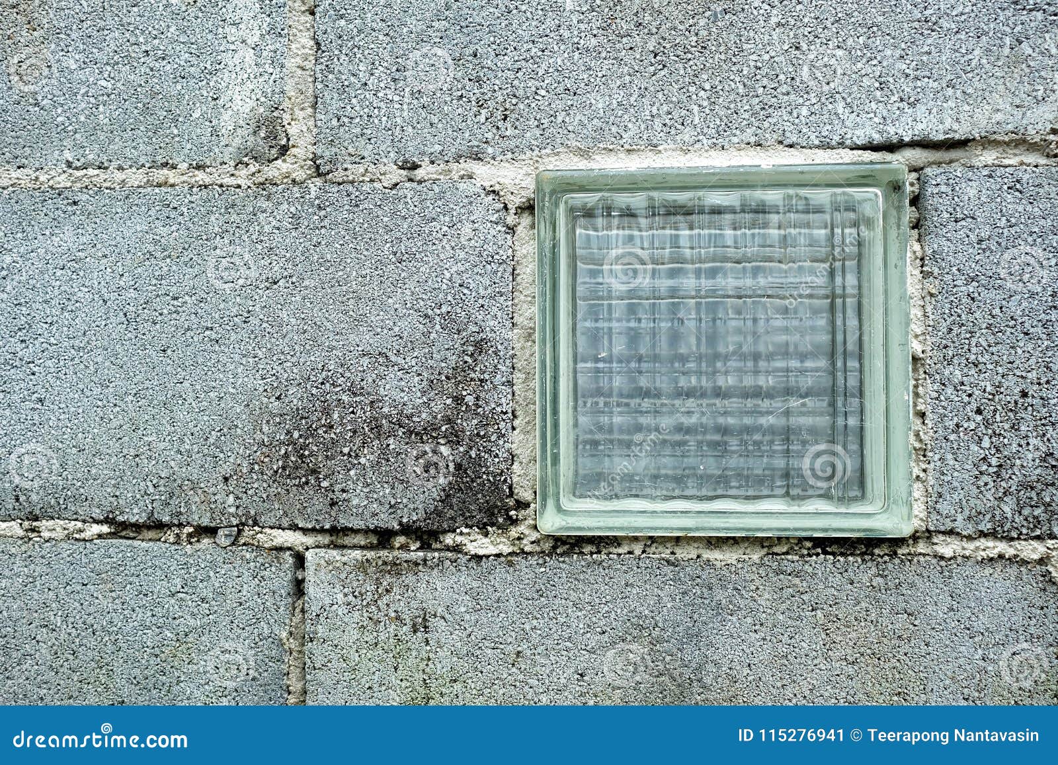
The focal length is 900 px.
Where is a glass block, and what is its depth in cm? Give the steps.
Pixel: (725, 352)
Edges: (541, 313), (909, 389)
Apparent span = sqrt((909 - 541)^2 + (389 - 313)^2) = 376 px
Real span ≈ 19.2 cm
Depth = focal length * real span / apparent span = 900 * 19.2 / 376 = 46.0 cm
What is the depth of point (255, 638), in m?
0.474
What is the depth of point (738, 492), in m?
0.461
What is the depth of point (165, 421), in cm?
47.6
